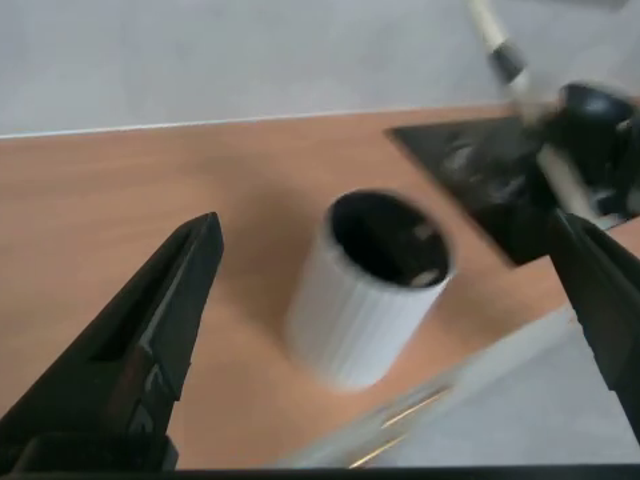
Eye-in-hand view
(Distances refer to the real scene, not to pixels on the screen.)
[INFO] dist the spot at (250, 154) to the spot at (311, 344): 431 millimetres
[INFO] sensor-to-spot at (250, 154) distance: 811 millimetres
[INFO] direct distance the spot at (203, 194)–the spot at (14, 156): 269 millimetres
[INFO] depth to the spot at (60, 102): 712 millimetres
